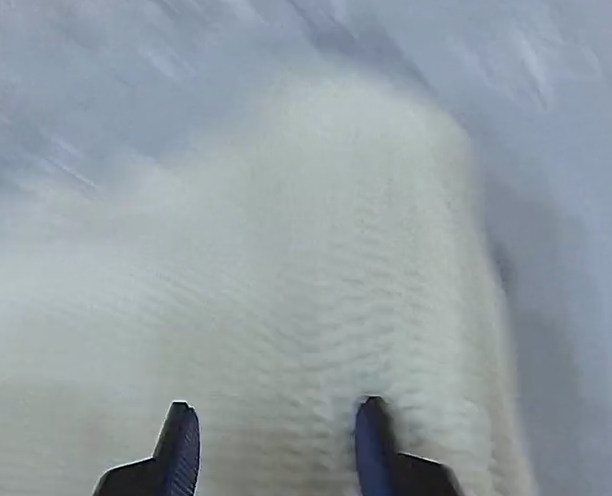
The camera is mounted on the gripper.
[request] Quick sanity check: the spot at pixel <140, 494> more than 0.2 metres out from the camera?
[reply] no
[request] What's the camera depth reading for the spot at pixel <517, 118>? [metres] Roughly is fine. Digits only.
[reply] 0.24
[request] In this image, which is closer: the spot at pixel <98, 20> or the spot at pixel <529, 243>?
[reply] spot at pixel <529, 243>
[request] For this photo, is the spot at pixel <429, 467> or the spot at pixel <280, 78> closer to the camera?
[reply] spot at pixel <429, 467>
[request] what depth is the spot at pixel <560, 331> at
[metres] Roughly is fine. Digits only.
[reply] 0.18
